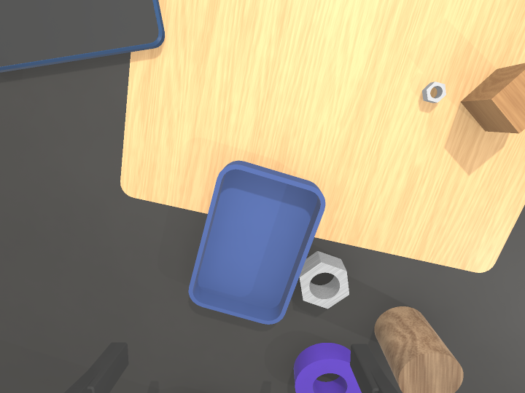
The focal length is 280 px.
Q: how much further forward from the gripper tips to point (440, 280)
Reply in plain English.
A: In the pointing direction, the distance still to close between the jaws and point (440, 280) is 5.1 inches.
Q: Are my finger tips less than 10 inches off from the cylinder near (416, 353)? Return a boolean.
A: true
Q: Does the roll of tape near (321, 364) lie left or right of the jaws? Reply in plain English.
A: Aligning the TCP with the roll of tape near (321, 364) requires a shift to the right.
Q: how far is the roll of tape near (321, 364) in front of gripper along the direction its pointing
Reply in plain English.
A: The forward distance from the fingertips along the tool axis to the roll of tape near (321, 364) is 4.9 inches.
